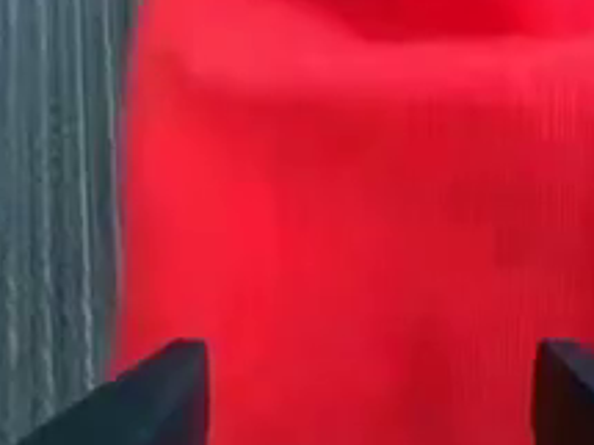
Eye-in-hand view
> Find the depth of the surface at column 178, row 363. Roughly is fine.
Maybe 97 mm.
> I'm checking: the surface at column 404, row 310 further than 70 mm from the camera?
yes
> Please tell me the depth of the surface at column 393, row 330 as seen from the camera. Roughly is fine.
Maybe 163 mm.
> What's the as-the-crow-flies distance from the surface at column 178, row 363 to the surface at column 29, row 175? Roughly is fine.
Close to 113 mm.
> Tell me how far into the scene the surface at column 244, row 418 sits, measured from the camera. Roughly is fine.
157 mm from the camera.
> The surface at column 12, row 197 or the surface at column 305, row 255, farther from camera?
I'd go with the surface at column 12, row 197.
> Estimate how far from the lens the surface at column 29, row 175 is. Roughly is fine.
Around 196 mm.
